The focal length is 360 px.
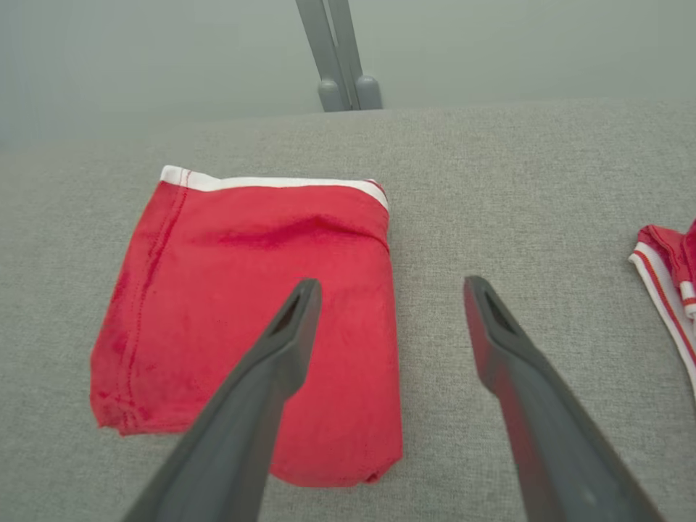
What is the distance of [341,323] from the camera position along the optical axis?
191 mm

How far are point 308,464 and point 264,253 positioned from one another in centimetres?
11.2

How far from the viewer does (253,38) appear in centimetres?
59.1

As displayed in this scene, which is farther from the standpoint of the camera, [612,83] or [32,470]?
[612,83]

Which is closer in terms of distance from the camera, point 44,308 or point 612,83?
point 44,308

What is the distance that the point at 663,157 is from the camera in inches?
9.73

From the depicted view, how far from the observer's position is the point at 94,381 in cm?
18.1

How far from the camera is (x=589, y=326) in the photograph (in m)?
0.193

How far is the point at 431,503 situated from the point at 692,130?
0.339 metres

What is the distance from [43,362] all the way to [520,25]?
26.26 inches

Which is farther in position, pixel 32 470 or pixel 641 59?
pixel 641 59

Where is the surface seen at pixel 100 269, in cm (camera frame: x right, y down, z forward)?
(-19.8, 0.7, 29.8)

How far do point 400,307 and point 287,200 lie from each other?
0.095 m

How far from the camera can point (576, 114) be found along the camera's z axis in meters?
0.294

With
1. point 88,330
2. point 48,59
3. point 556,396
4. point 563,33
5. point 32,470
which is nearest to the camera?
point 556,396

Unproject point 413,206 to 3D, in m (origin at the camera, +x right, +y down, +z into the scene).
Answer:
(0.048, -0.040, 0.264)

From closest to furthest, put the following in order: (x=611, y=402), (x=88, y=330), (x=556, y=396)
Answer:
(x=556, y=396) → (x=611, y=402) → (x=88, y=330)

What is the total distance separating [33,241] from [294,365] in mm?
379

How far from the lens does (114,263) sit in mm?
298

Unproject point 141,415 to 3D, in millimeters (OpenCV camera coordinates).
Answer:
(-100, 75, 179)

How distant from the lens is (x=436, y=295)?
0.727ft

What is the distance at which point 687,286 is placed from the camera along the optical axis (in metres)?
0.172

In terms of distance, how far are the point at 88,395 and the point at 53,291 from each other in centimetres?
10.9
